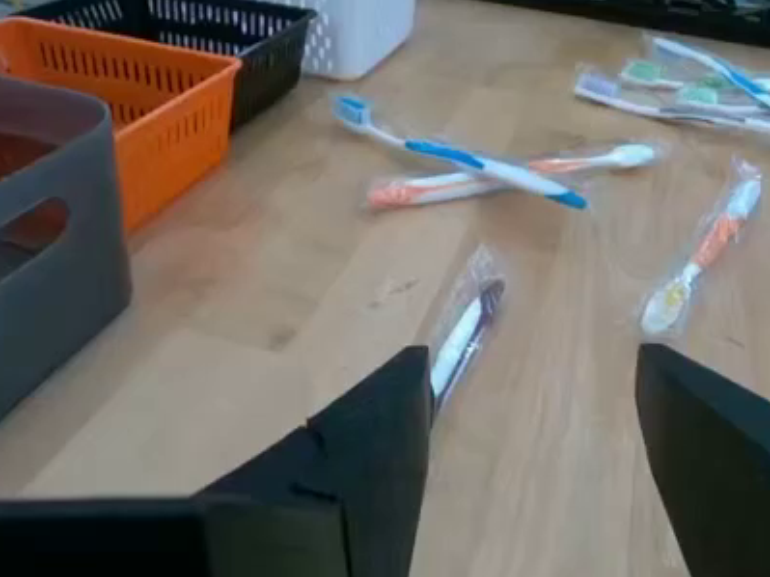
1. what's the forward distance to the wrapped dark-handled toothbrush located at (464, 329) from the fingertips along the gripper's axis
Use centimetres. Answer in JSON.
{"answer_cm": 14.2}
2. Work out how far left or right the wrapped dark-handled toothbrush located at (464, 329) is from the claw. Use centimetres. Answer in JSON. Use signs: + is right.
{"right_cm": -1.4}
